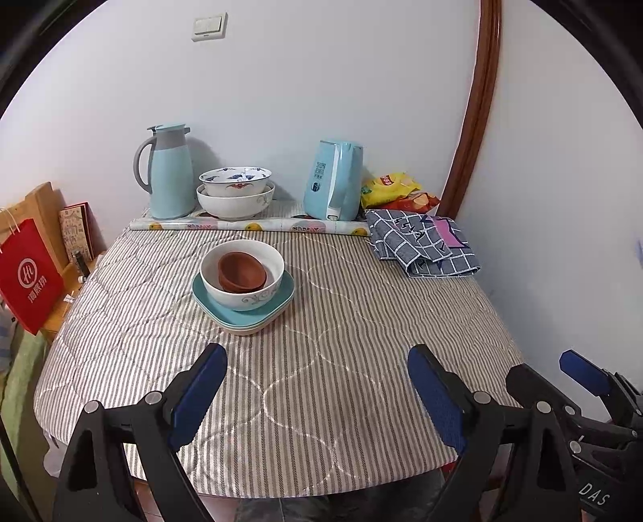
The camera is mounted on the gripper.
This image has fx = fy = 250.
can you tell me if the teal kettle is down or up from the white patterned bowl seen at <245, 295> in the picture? up
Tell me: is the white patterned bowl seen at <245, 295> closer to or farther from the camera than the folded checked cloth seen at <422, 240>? closer
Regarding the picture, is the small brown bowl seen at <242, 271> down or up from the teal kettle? down
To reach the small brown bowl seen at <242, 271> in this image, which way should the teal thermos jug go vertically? down
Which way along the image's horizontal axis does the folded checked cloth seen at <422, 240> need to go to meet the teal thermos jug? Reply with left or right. left
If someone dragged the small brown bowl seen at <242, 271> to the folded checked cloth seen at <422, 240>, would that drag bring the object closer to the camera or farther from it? farther
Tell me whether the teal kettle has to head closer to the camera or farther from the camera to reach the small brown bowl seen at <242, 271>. closer
